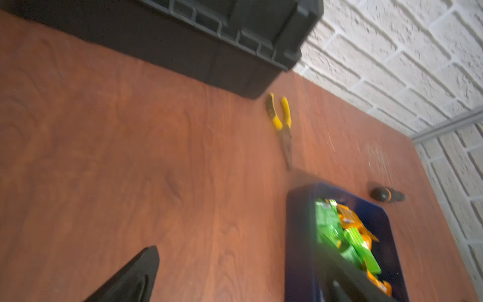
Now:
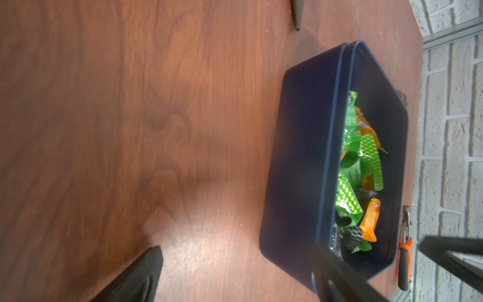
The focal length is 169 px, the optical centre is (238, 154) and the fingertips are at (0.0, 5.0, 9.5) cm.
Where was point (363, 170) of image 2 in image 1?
[360, 255]
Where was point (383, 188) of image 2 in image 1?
[382, 272]
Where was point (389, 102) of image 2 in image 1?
[364, 206]
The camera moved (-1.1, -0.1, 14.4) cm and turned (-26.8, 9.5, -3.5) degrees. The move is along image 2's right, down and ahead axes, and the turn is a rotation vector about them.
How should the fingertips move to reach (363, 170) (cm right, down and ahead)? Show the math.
Match in image 1: (360, 255)
Lens distortion: small
With the camera's turn undone = (360, 255) rotated by (26.8, -9.5, 3.5) degrees = (306, 167)
Parallax in x = 306 − 363 = -57 px
Pixels from centre = 306 − 238 = 68 px
Depth = (focal length × move right − pixels from centre × move ahead) / parallax = (169 × (-1.1) − 68 × 14.4) / (-57) = (-185.9 − 979.2) / (-57) = -1165.1 / (-57) = 20.4 cm
Right of the camera = (x − centre x) × depth / focal length = (363 − 238) × 20.4 / 169 = 15.1 cm
Down from the camera = (y − centre y) × depth / focal length = (170 − 154) × 20.4 / 169 = 1.9 cm
From the fingertips = (right, down, depth) − fingertips = (15.1, 1.9, 20.4) − (0.0, 5.0, 9.5) = (15.1, -3.1, 10.9) cm
Between the fingers? no
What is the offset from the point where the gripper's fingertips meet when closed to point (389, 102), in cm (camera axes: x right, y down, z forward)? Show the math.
Match in image 1: (364, 206)
Lens distortion: small
With the camera's turn undone = (364, 206) rotated by (26.8, -9.5, 3.5) degrees = (321, 130)
Parallax in x = 321 − 389 = -68 px
Pixels from centre = 321 − 238 = 83 px
Depth = (focal length × move right − pixels from centre × move ahead) / parallax = (169 × (-1.1) − 83 × 14.4) / (-68) = (-185.9 − 1195.2) / (-68) = -1381.1 / (-68) = 20.3 cm
Right of the camera ≈ 18.1 cm
Down from the camera ≈ -5.9 cm
From the fingertips = (right, down, depth) − fingertips = (18.1, -5.9, 20.3) − (0.0, 5.0, 9.5) = (18.1, -10.9, 10.8) cm
Between the fingers? no
